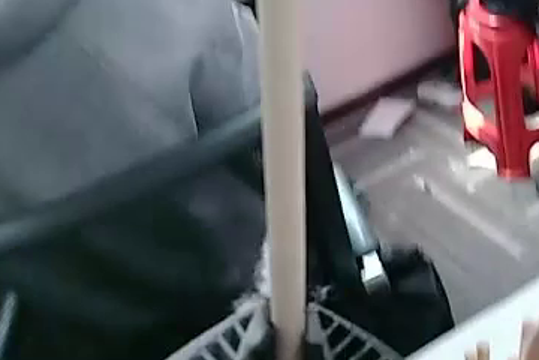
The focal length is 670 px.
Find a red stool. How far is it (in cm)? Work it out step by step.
Position in the image: (518, 59)
Edges: (512, 20), (518, 177)
Size in pixels = √((518 − 512)² + (177 − 20)²) = 157 px
Physical size ≈ 43.0 cm
Distance = focal length × physical size ÷ size in pixels = 670 × 43.0 ÷ 157 = 183.5 cm
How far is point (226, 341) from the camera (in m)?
0.116
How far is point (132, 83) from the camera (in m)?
0.657
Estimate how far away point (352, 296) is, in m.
0.779
